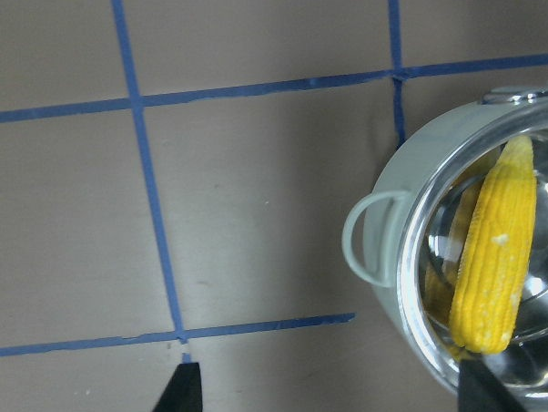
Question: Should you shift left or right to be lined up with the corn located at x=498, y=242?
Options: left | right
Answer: right

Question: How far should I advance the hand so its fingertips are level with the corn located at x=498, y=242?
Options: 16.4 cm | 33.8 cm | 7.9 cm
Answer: 16.4 cm

